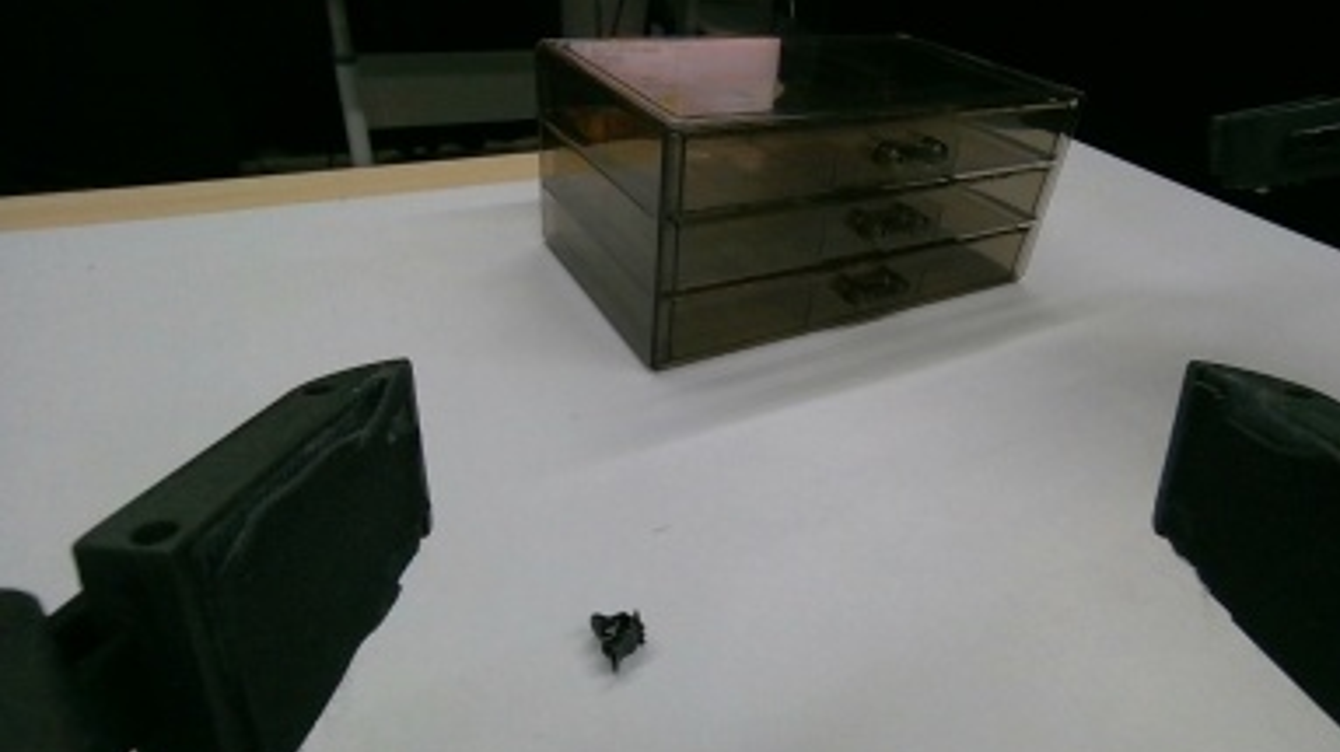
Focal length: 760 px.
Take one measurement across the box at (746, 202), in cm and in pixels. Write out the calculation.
Actual span ≈ 26.1 cm
Edges: (542, 205), (1046, 198)
Span in pixels = √((1046 − 542)² + (205 − 198)²) = 504 px
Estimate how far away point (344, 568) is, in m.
0.076
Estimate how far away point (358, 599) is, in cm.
7.8
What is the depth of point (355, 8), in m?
1.575
